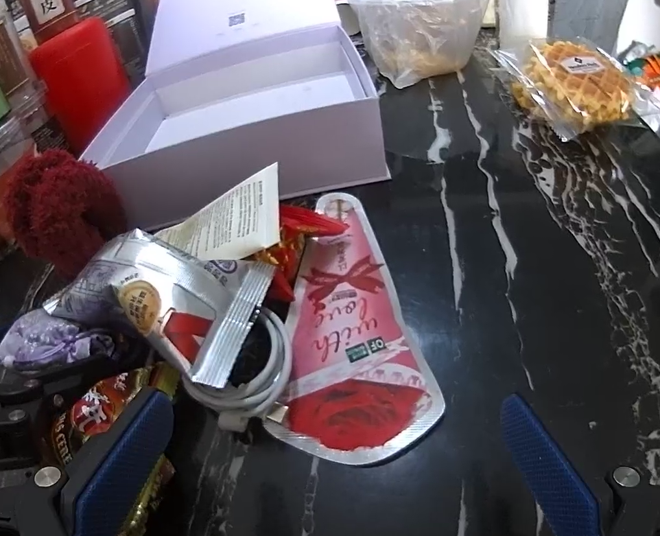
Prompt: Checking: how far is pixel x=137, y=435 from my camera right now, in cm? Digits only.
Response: 8.5

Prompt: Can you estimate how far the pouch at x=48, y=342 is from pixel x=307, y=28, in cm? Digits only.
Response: 37.3

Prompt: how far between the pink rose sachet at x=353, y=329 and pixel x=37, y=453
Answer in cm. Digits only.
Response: 13.9

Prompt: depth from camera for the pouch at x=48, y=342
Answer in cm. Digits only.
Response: 15.9

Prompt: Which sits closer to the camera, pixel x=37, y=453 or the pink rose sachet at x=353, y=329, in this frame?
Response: pixel x=37, y=453

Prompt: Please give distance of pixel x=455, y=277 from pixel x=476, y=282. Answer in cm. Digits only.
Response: 1.1

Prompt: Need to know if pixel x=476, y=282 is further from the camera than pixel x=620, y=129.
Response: no

